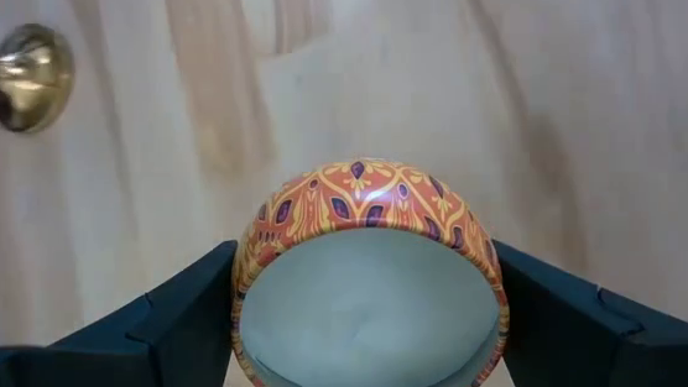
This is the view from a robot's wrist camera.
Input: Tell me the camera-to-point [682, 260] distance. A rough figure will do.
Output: 5 inches
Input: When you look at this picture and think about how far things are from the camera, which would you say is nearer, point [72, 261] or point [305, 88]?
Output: Point [305, 88]
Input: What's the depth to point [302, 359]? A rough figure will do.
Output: 4 inches
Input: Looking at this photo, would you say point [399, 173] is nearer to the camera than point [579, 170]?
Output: Yes
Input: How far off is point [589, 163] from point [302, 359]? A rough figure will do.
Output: 4 inches
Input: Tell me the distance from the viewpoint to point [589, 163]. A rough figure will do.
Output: 5 inches
